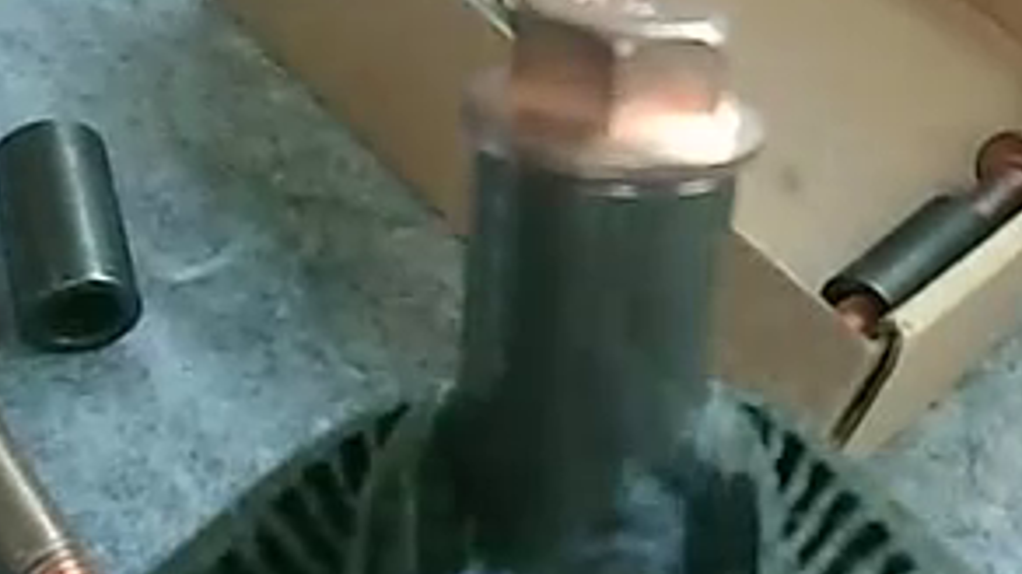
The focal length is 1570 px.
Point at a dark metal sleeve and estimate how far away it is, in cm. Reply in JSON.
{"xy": [68, 253], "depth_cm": 23.3}
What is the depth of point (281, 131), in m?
0.282
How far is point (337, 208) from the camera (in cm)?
27.3
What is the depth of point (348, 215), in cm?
27.2
